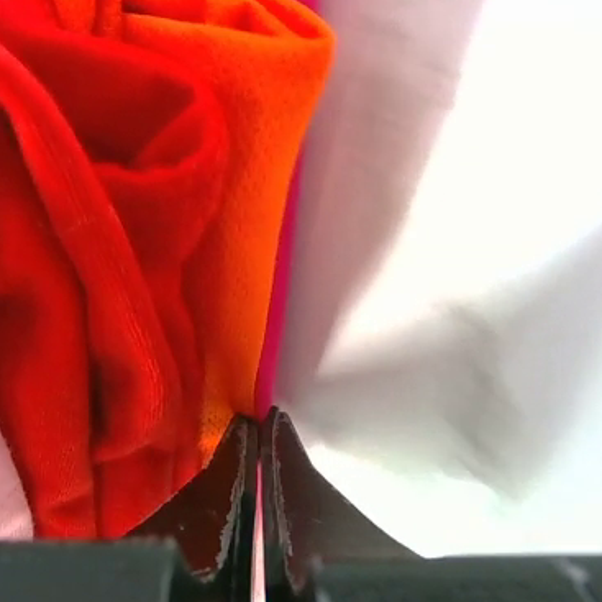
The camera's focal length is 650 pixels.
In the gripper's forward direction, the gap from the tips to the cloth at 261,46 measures 2.9 cm.
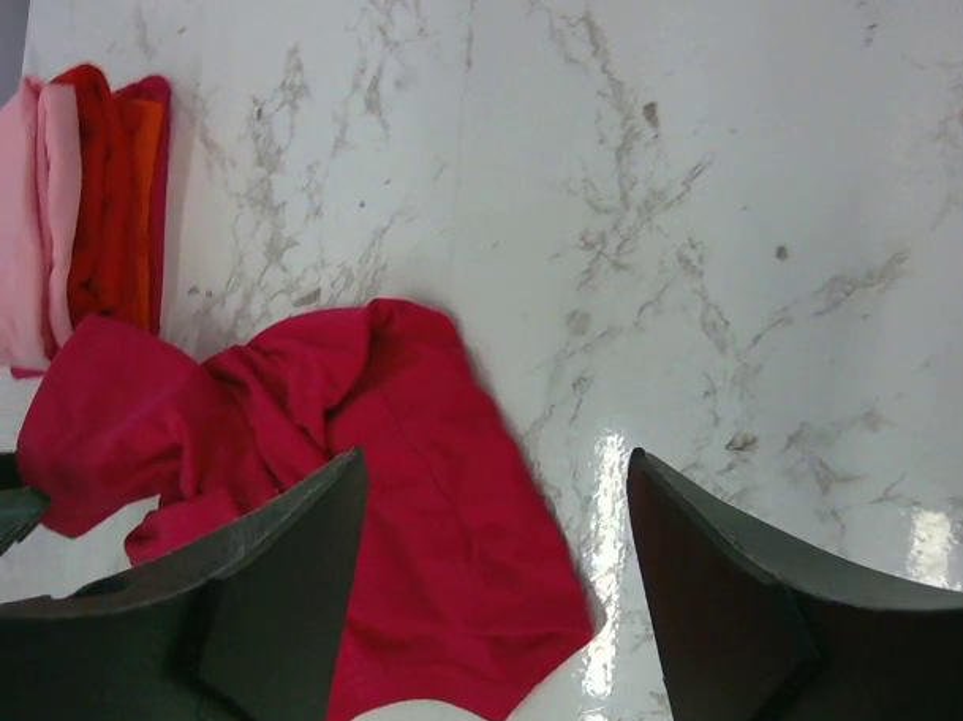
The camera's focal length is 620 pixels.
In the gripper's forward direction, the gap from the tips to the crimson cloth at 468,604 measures 3.6 cm.
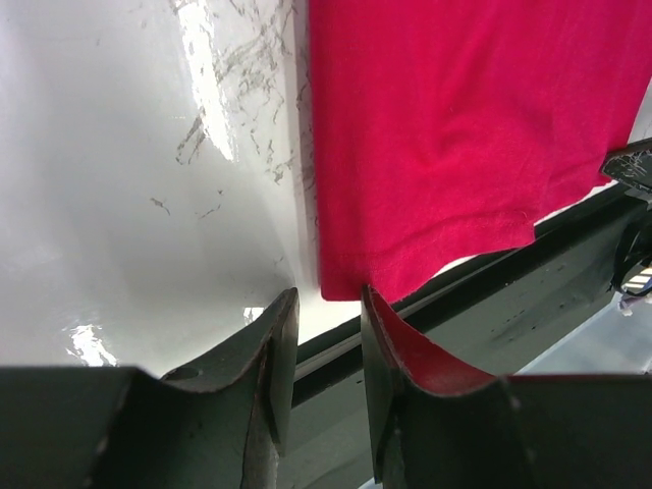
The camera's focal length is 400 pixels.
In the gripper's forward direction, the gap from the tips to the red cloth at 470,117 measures 5.2 cm.
